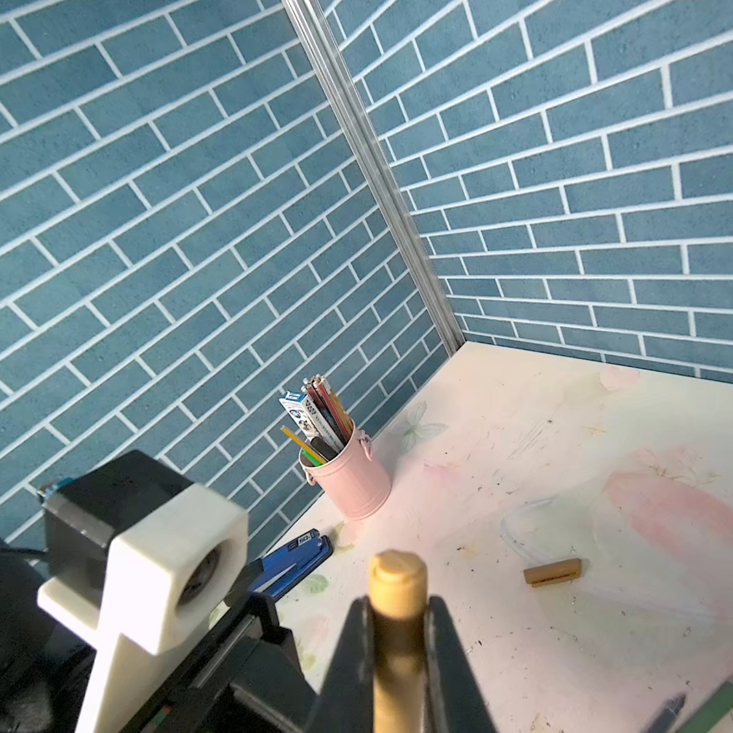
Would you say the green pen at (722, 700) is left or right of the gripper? right
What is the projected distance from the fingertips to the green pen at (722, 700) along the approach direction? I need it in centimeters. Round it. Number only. 11
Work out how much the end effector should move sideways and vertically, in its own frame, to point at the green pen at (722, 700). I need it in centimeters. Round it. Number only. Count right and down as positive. (24, 24)
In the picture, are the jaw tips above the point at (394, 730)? yes
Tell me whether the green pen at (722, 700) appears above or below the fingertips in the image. below
